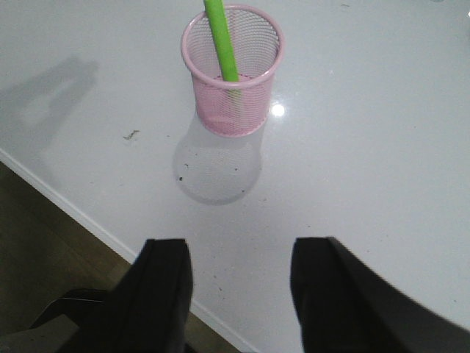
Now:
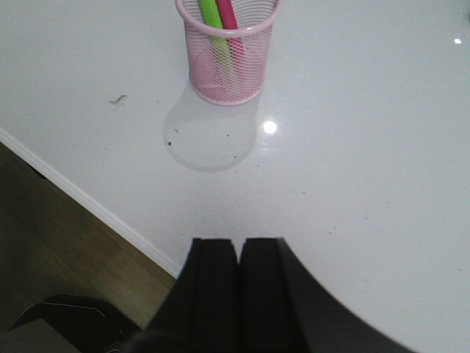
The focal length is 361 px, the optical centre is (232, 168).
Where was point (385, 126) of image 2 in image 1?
[385, 156]
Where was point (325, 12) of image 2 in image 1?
[328, 35]
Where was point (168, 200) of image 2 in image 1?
[181, 234]
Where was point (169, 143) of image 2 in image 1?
[180, 178]
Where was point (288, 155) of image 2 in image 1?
[292, 187]
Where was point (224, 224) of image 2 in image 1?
[233, 257]
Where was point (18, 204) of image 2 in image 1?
[35, 201]
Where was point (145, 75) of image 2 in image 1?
[155, 108]
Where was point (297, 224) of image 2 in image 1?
hidden
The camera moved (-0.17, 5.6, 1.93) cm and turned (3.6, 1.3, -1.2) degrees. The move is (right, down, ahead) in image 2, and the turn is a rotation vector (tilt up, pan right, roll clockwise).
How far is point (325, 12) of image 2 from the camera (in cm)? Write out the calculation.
Match in image 1: (328, 35)
Lens distortion: small
Without the rotation = (328, 35) rotated by (-3.6, -1.3, 1.2) degrees = (320, 63)
Disparity in y = 63 - 12 = 51 px
Pixels from centre = 63 - 168 = -105 px
Depth = (focal length × move down - pixels from centre × move ahead) / disparity = (361 × 5.6 - (-105) × 1.93) / 51 = (2021.6 - (-202.65)) / 51 = 2224.25 / 51 = 43.6 cm
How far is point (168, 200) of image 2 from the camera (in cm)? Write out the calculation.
Match in image 1: (181, 234)
Lens distortion: small
Without the rotation = (181, 234) rotated by (-3.6, -1.3, 1.2) degrees = (170, 257)
Disparity in y = 257 - 200 = 57 px
Pixels from centre = 257 - 168 = 89 px
Depth = (focal length × move down - pixels from centre × move ahead) / disparity = (361 × 5.6 - 89 × 1.93) / 57 = (2021.6 - 171.77) / 57 = 1849.83 / 57 = 32.5 cm
